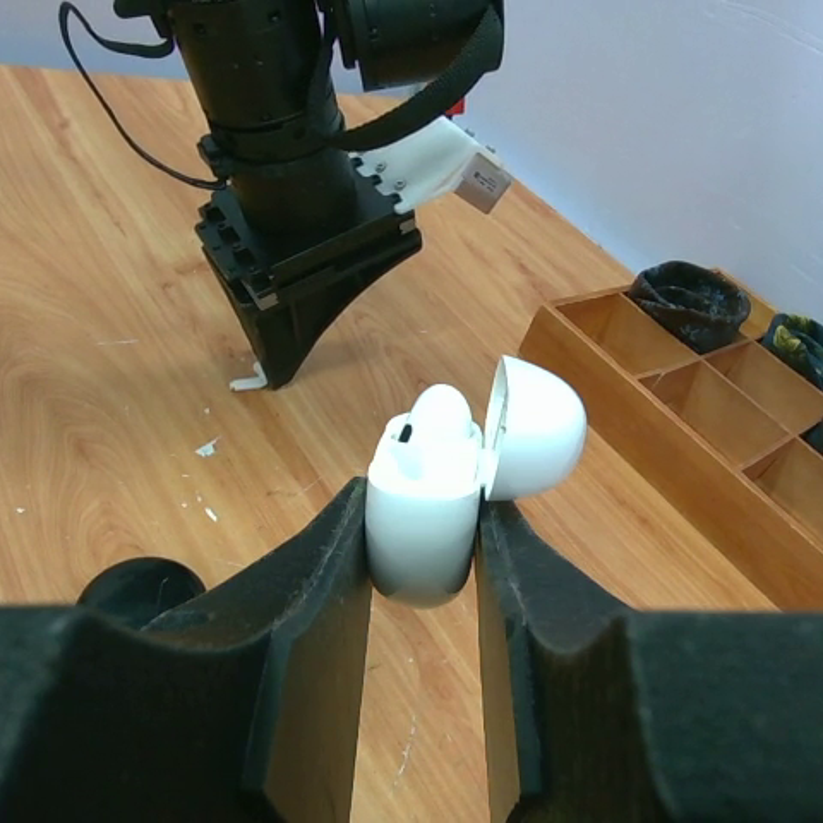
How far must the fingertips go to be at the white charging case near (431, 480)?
1.3 inches
